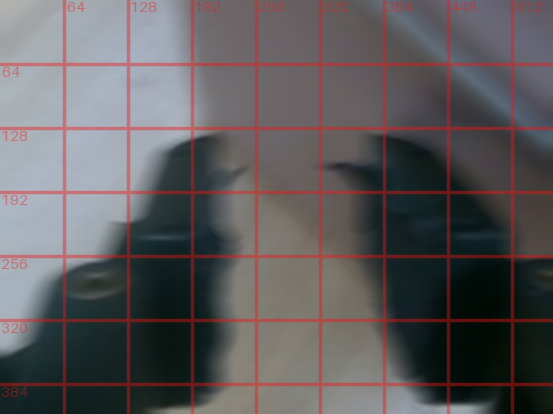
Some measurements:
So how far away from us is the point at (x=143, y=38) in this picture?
Depth: 8.2 inches.
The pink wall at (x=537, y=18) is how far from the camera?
Somewhere near 3.6 inches.
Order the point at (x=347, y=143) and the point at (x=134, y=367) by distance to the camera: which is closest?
Looks like the point at (x=134, y=367).
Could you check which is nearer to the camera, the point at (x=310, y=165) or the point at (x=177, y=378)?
The point at (x=177, y=378) is closer to the camera.
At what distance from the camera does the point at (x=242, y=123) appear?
Estimated at 7.1 inches.
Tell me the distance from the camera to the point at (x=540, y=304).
Roughly 2.8 inches.
